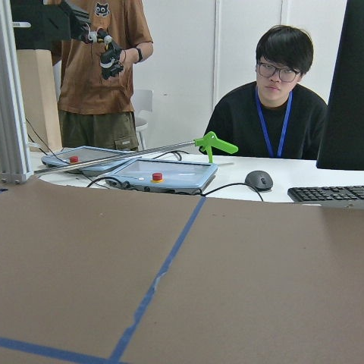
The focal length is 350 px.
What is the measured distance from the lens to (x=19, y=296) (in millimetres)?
393

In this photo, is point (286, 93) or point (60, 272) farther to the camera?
point (286, 93)

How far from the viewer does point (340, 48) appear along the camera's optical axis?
0.616 meters

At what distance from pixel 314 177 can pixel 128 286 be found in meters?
0.839

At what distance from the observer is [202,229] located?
21.45 inches

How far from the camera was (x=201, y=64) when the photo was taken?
2.467 meters

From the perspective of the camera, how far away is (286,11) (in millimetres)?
2234

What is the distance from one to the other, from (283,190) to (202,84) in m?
1.694

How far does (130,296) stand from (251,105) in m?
1.145

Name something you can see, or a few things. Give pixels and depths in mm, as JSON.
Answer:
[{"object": "seated person", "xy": [276, 106], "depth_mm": 1359}]

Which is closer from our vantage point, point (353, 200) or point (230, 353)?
point (230, 353)

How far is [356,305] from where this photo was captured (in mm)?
372

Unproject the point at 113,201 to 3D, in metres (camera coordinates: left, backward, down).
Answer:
(0.127, -0.656, 0.036)

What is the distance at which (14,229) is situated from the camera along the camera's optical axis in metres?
0.552

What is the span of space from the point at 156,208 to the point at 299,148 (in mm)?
944

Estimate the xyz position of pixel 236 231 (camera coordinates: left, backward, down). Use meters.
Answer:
(-0.083, -0.535, 0.076)

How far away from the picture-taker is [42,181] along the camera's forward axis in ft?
2.458

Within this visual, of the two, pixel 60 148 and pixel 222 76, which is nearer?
pixel 60 148
